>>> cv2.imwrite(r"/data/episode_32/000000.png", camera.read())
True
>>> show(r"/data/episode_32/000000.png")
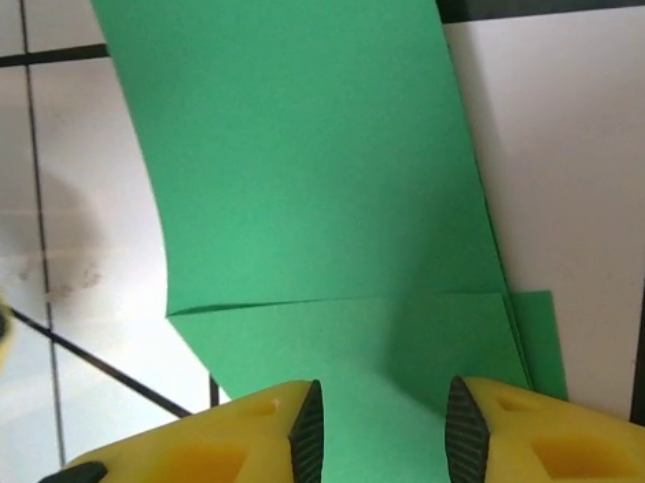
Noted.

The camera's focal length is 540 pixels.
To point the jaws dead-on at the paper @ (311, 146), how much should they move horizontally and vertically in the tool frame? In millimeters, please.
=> Left 16 millimetres / up 35 millimetres.
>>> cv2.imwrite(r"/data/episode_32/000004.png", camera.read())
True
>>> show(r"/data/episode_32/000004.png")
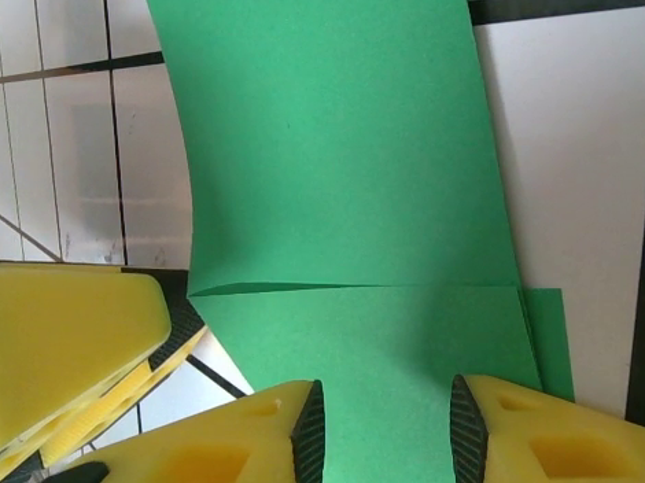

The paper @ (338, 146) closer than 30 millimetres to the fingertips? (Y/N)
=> N.
